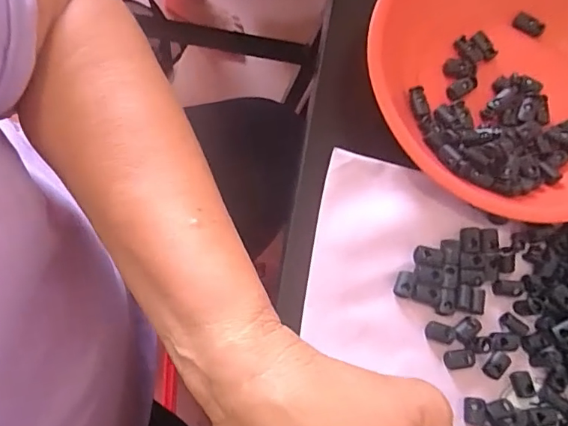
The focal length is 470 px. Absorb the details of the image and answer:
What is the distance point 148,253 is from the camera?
0.20m

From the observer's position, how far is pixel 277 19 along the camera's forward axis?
133.2 centimetres

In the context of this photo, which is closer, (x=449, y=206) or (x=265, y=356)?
(x=265, y=356)

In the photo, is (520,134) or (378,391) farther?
(520,134)

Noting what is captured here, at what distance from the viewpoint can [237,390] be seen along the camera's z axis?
0.574 feet

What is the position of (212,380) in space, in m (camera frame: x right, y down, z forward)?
(-0.029, 0.068, 0.185)

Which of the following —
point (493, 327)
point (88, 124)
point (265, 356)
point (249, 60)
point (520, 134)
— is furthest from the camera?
point (249, 60)

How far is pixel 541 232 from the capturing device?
0.31 metres

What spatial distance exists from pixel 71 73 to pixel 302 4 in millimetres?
1167

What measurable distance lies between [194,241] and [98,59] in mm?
107

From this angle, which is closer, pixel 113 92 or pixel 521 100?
pixel 113 92

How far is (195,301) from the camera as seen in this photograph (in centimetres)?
19.1

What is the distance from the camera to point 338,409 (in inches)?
6.75

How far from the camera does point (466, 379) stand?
28.5 cm

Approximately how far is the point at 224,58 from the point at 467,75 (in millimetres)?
955

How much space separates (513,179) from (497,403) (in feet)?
0.43

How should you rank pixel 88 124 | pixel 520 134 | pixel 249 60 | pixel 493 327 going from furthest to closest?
pixel 249 60 > pixel 520 134 > pixel 493 327 > pixel 88 124

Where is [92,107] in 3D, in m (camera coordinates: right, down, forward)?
(-0.093, -0.051, 0.224)

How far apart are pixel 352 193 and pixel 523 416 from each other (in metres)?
0.16

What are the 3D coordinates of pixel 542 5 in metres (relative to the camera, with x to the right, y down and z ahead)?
(0.175, -0.141, 0.376)

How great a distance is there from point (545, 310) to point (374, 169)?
0.429ft

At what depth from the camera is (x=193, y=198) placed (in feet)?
0.70

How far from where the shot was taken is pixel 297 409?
0.17m
